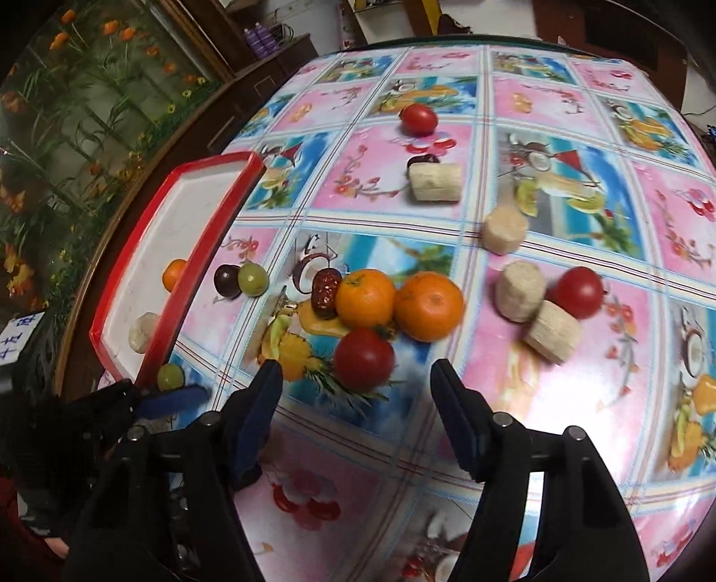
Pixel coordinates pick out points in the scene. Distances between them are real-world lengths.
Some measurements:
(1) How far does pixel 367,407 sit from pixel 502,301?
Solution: 94 millimetres
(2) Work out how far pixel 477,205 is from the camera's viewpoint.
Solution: 173 millimetres
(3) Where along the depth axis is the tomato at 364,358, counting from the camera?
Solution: 131 millimetres
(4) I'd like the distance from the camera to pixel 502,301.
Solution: 131 millimetres
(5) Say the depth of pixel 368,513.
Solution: 118 millimetres
